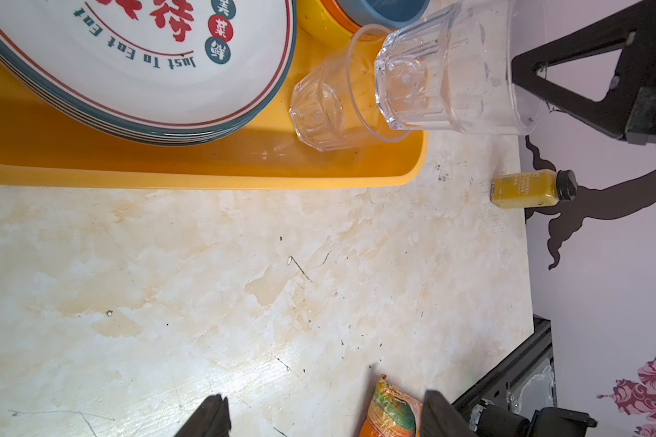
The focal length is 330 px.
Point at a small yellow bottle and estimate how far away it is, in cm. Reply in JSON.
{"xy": [526, 191], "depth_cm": 51.0}
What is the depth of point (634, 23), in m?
0.173
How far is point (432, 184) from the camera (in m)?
0.452
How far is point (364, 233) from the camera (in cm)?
36.9
